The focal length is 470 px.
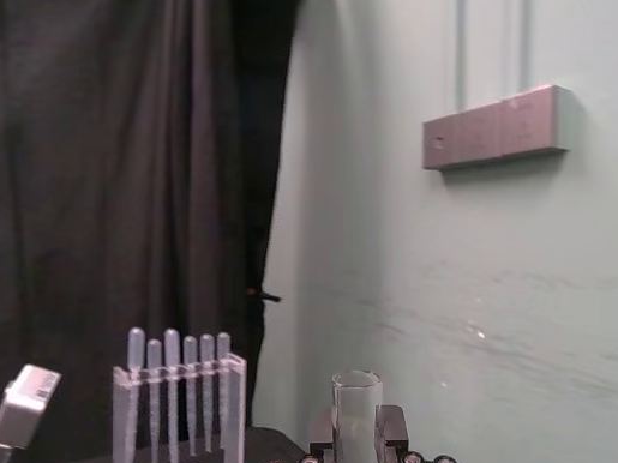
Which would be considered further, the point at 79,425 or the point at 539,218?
the point at 79,425

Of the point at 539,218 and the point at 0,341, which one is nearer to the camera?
the point at 539,218

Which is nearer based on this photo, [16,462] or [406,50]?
[406,50]

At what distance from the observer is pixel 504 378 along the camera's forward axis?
0.752 m

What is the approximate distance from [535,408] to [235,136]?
76.4 cm

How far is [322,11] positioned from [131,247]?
79.8cm

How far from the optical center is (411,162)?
97.2 centimetres

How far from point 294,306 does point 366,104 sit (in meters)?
0.640

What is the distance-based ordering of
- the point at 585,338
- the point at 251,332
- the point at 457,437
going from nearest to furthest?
the point at 585,338 → the point at 457,437 → the point at 251,332

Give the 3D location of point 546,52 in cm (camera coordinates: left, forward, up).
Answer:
(-35.5, 70.1, 26.8)

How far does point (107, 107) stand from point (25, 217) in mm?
332

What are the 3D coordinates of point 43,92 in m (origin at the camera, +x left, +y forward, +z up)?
(0.633, 1.167, 0.330)

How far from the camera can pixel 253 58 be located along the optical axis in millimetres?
1263

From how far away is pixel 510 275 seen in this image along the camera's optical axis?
0.749m

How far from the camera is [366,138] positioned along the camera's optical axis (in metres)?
1.109

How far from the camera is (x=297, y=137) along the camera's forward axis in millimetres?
1425

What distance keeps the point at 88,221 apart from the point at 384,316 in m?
0.763

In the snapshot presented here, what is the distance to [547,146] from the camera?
0.653 m

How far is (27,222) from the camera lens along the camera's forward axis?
115.6 cm

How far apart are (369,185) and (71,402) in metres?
0.914

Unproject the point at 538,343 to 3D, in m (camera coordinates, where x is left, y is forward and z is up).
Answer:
(-0.352, 0.700, -0.172)

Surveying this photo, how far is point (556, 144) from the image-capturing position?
2.138 feet

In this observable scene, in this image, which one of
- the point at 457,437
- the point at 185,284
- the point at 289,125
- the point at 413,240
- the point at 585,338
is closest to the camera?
the point at 585,338
